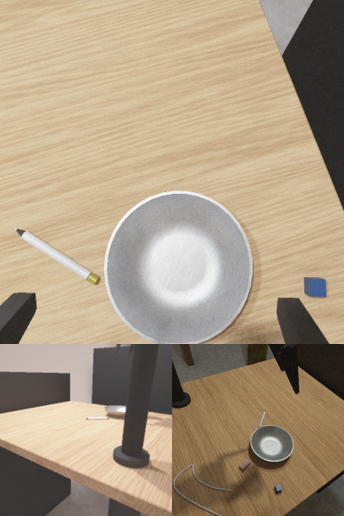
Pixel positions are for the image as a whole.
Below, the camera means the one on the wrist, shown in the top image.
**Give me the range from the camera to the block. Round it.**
about 15 in

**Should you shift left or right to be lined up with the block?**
right

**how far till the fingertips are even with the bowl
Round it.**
about 10 in

